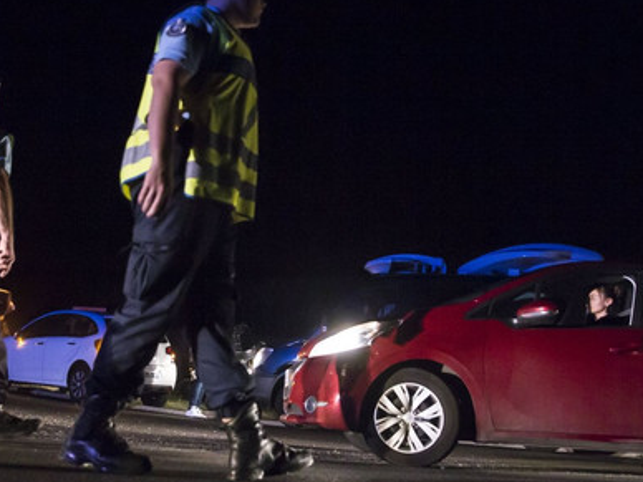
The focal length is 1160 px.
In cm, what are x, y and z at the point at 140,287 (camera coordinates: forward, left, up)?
(432, 67, -17)

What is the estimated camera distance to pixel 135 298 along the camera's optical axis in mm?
4345

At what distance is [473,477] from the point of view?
19.7 feet

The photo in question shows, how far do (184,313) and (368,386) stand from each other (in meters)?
3.34

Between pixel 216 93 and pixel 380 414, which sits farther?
pixel 380 414

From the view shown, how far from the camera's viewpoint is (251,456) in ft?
14.7

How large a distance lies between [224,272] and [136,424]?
5.09 meters

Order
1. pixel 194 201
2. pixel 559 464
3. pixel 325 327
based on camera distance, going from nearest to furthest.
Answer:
pixel 194 201 → pixel 559 464 → pixel 325 327

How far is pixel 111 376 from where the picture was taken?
434 cm

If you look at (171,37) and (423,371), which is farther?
(423,371)

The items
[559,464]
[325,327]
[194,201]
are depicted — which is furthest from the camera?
[325,327]

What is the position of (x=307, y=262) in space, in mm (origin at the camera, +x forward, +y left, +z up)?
(38487, 467, -716)

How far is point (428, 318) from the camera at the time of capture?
25.4 ft

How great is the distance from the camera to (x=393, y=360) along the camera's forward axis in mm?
7630

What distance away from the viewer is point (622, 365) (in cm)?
734

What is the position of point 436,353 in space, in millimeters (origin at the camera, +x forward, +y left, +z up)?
(7573, -756, -739)

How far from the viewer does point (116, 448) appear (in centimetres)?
440

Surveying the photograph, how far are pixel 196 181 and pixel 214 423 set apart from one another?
7.27m

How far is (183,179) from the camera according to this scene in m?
4.32

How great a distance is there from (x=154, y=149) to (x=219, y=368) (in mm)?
908

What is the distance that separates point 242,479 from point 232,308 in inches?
26.4

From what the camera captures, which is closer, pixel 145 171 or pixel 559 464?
pixel 145 171

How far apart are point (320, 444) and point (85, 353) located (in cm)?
843
